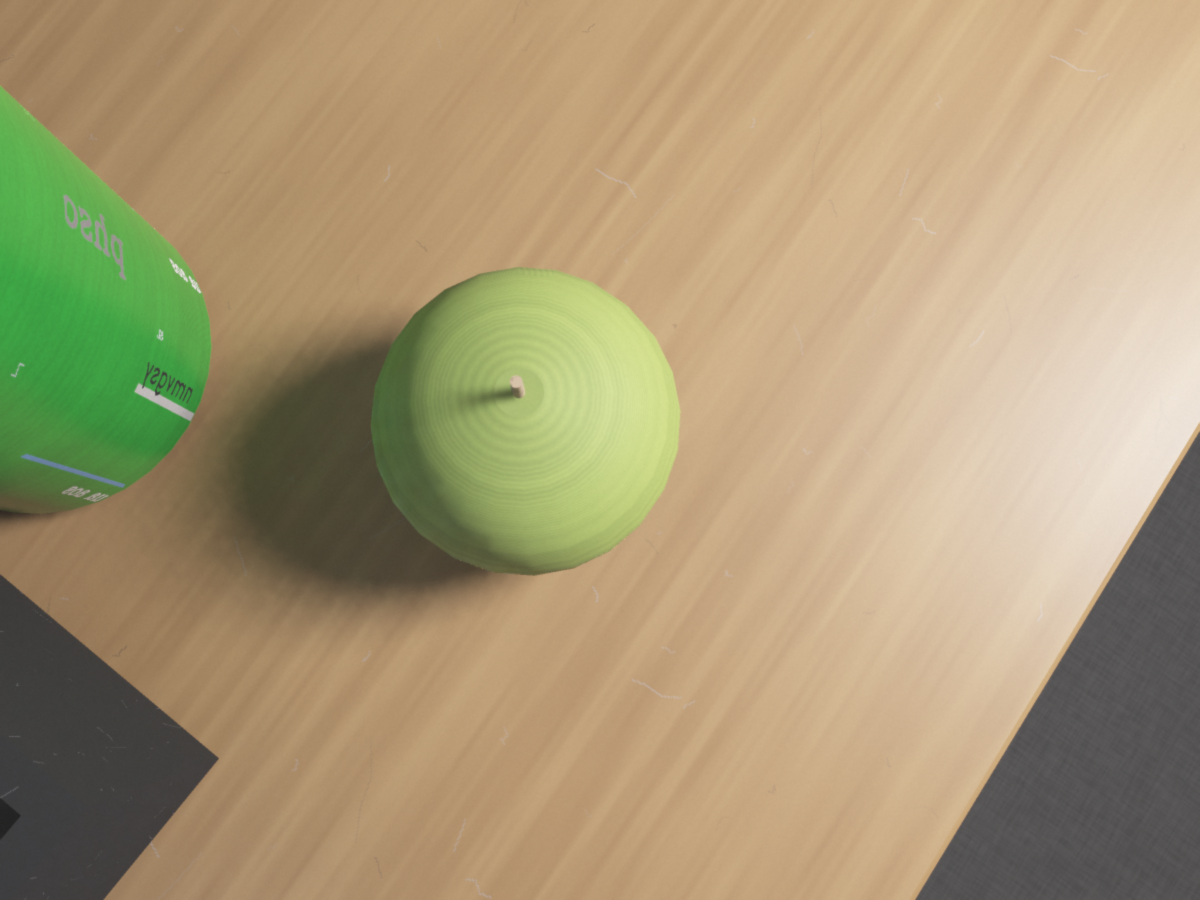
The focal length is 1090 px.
- the spot at pixel (1016, 622) distance from lens (cm): 28.4
- distance from camera to the spot at pixel (652, 405) (cm): 23.6
- the spot at pixel (1130, 866) → the spot at pixel (609, 786) length (cm): 94.7
- farther target (the spot at pixel (744, 866), the spot at pixel (1130, 866)): spot at pixel (1130, 866)
